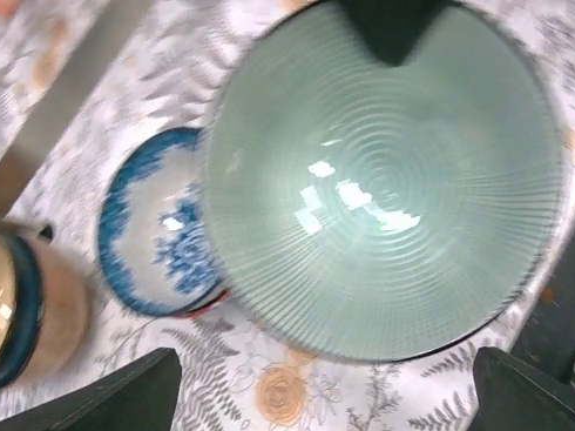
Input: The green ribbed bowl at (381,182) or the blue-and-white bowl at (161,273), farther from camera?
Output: The blue-and-white bowl, it's more distant.
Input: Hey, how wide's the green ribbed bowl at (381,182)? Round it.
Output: It's about 11 centimetres across.
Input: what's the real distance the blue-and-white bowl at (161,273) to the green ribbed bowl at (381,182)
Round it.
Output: Around 21 centimetres, point to point.
